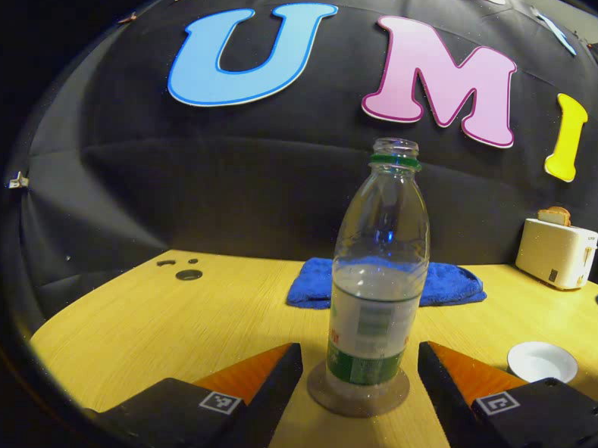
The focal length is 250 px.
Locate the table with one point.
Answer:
(158, 322)

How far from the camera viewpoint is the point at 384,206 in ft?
0.412

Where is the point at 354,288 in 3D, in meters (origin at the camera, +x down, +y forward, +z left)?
(0.042, 0.133, -0.030)

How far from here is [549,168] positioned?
36.6 centimetres

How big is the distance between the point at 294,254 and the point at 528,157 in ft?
2.003

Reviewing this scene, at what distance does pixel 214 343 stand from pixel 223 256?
0.292 meters

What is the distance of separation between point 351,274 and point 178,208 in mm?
459

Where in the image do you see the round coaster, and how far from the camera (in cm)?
(358, 397), 15.3 cm

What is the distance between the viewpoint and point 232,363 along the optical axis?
8.26 inches

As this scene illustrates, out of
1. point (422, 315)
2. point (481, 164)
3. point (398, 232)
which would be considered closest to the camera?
point (398, 232)

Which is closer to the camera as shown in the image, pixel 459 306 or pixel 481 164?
pixel 459 306

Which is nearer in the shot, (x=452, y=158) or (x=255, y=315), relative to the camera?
(x=255, y=315)

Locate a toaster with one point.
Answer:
(555, 253)

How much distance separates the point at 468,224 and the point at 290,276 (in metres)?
0.396

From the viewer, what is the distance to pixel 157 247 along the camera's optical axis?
1.729ft

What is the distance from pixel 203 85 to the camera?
14.38 inches

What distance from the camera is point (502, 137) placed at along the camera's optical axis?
361 mm

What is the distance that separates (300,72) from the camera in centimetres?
35.6

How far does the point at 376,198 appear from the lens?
0.128 m

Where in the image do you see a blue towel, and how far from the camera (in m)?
(311, 284), 0.369 m

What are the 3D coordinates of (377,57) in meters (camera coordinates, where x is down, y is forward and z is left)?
(-0.353, 0.337, -0.116)

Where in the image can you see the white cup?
(543, 361)
